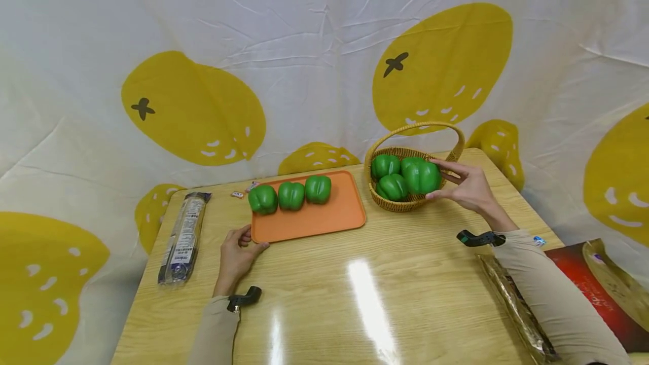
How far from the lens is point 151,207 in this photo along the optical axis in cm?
66.2

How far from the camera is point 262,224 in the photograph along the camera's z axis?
641 mm

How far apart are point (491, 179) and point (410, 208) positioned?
28.3 cm

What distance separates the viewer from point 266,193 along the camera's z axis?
2.088 feet

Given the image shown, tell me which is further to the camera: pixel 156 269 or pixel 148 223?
pixel 148 223

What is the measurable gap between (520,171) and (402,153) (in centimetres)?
31.6

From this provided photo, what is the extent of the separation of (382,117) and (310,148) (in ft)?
0.73

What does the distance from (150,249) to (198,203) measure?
17.2cm

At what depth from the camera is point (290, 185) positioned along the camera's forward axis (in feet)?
2.10

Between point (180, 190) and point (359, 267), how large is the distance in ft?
2.01

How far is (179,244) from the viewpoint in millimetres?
592

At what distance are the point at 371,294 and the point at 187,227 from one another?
0.50m

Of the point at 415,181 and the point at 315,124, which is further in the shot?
the point at 315,124

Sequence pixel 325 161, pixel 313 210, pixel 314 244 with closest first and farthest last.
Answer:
1. pixel 314 244
2. pixel 313 210
3. pixel 325 161

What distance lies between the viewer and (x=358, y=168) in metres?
0.76

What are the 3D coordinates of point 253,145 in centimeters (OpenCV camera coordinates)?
(-20.1, -11.2, 65.6)

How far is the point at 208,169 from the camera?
720mm

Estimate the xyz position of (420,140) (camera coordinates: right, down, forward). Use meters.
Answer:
(0.278, -0.133, 0.687)

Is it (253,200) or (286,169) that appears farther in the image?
(286,169)

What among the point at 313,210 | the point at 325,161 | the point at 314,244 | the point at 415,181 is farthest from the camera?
the point at 325,161

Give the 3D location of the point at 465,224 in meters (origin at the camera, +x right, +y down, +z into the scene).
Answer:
(0.349, 0.121, 0.586)

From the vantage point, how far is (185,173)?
2.313 feet

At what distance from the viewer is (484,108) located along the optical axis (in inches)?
27.67
